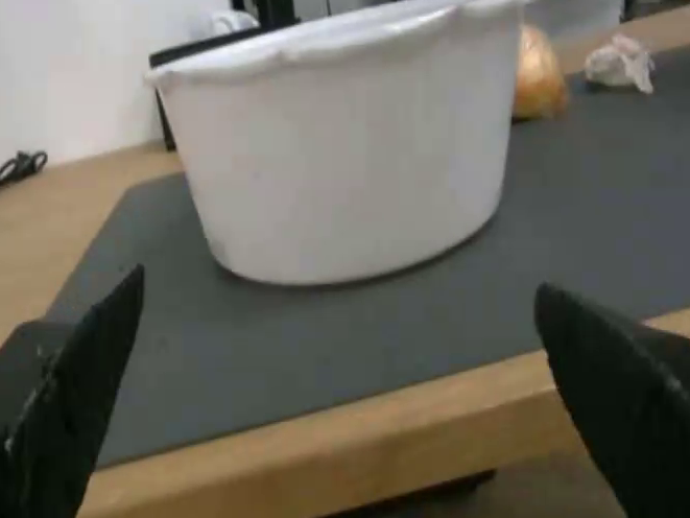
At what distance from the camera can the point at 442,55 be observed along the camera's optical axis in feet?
0.78

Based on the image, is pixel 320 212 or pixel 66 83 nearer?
pixel 320 212

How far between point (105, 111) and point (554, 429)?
28.88 inches

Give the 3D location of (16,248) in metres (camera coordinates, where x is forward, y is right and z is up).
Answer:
(0.441, -0.301, 0.008)

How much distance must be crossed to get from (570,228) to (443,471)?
0.14 meters

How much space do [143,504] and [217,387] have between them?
0.05 meters

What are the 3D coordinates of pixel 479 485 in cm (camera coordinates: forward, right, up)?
(123.9, 32.2, -41.0)

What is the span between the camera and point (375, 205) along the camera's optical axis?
0.26 meters

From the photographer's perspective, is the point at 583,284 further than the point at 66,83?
No

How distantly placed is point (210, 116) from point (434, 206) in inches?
4.68

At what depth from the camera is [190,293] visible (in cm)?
30.5

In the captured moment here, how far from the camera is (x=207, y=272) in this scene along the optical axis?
32.6 cm

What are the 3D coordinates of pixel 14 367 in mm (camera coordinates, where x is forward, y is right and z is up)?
(87, -60, -15)

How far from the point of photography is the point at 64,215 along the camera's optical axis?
19.70 inches

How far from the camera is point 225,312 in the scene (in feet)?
0.92

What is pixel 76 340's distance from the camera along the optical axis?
3.73 inches

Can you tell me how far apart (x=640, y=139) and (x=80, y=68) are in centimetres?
70.7

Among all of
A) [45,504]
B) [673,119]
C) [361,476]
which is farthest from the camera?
[673,119]

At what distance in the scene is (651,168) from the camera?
344 mm

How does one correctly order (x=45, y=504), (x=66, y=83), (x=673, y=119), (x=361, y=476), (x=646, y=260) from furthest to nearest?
(x=66, y=83), (x=673, y=119), (x=646, y=260), (x=361, y=476), (x=45, y=504)

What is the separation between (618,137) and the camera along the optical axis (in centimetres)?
40.4

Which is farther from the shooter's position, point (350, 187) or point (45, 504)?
point (350, 187)

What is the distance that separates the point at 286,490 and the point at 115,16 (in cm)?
69.5
